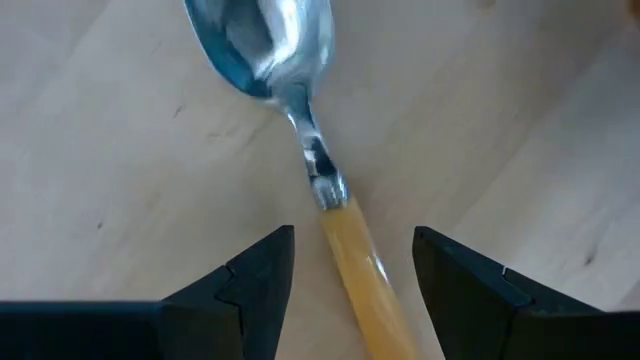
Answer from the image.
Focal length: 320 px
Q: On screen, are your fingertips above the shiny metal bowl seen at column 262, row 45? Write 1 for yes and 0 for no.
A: 0
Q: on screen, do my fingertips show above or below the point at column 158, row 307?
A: Above
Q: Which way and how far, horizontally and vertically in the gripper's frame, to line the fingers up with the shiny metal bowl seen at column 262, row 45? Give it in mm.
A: Left 29 mm; up 61 mm
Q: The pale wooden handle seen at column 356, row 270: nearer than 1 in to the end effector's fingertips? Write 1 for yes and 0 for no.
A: 1
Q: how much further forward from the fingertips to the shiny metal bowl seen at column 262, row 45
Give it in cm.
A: Approximately 1.2 cm
